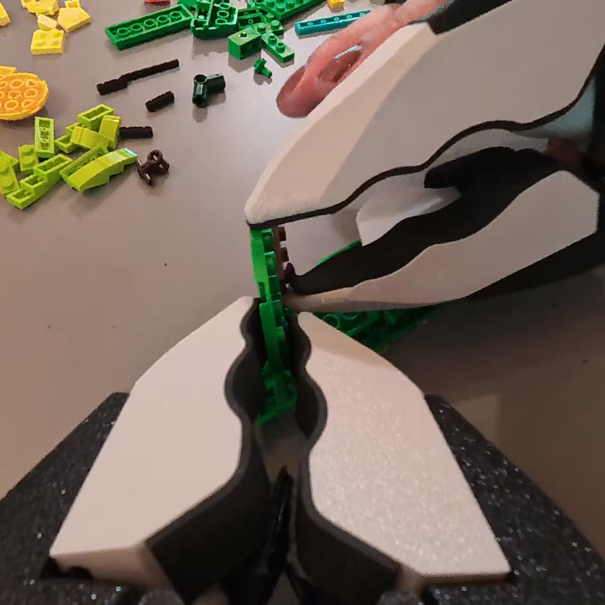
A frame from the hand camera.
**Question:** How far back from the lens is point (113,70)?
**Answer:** 0.258 m.

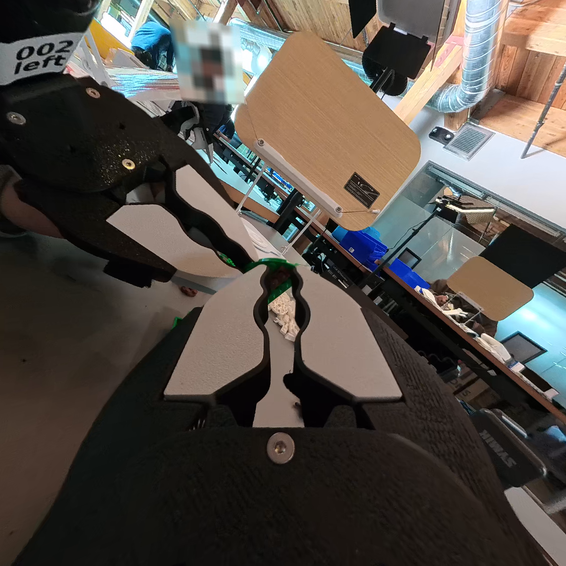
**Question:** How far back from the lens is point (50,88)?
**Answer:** 0.114 m.

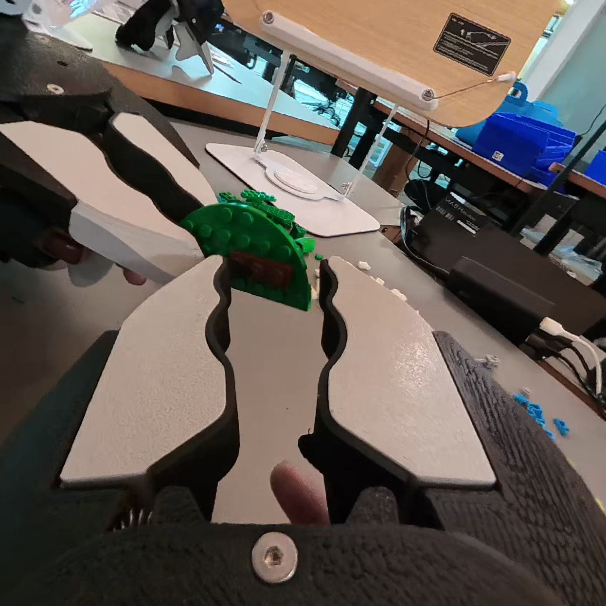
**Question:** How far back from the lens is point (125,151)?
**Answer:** 0.155 m.

